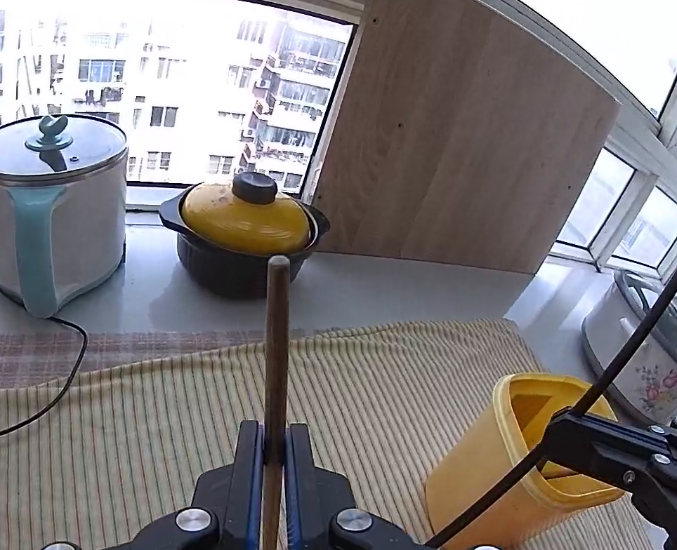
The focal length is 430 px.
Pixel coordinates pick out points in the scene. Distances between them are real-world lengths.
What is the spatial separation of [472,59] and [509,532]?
544 mm

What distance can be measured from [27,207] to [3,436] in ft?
0.618

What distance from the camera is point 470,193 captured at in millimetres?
663

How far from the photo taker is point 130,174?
21.57 inches

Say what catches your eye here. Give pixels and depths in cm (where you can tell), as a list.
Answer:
- cable (44,410)
- floral cooker (656,379)
- yellow holder (478,458): 29.4 cm
- rice cooker (50,219): 29.6 cm
- yellow-lidded pot (246,233): 43.7 cm
- brown wooden chopstick (277,360)

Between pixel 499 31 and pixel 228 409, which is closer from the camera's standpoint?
pixel 228 409

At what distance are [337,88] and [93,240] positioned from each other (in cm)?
34.0

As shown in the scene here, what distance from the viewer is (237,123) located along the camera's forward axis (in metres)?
0.568

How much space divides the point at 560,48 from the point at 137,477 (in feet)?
2.891

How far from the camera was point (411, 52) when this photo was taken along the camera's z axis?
48.5cm

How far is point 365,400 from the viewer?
0.423 meters

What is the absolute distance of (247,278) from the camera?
0.455 m

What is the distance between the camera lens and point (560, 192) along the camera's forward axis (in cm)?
74.3

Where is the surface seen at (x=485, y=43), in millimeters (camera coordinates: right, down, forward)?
(210, -318, 508)

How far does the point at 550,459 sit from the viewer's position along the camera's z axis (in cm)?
14.1

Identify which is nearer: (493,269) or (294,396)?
(294,396)

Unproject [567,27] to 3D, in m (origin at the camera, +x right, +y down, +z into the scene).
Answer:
(0.454, -0.479, 0.644)

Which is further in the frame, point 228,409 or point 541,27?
point 541,27
